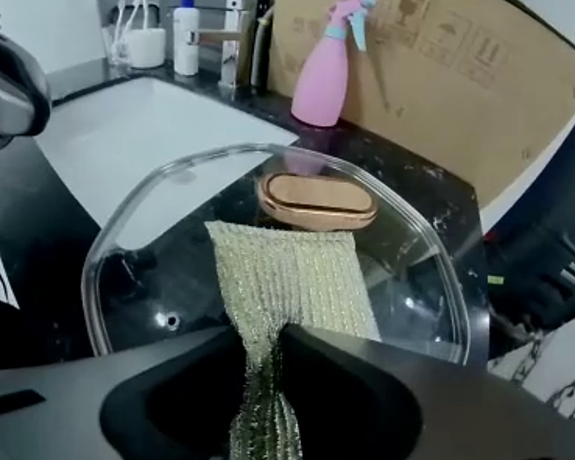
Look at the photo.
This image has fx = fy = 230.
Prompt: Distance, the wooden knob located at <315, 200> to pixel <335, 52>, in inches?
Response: I get 11.6 inches.

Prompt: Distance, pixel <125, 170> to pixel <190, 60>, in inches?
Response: I get 14.4 inches.

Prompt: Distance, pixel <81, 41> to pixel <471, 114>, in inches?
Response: I get 95.0 inches.

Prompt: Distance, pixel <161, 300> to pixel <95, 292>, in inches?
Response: I get 1.9 inches.

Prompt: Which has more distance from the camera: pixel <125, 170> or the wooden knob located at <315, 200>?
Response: My answer is pixel <125, 170>.

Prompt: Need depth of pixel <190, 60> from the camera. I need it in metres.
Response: It's 0.420 metres away.

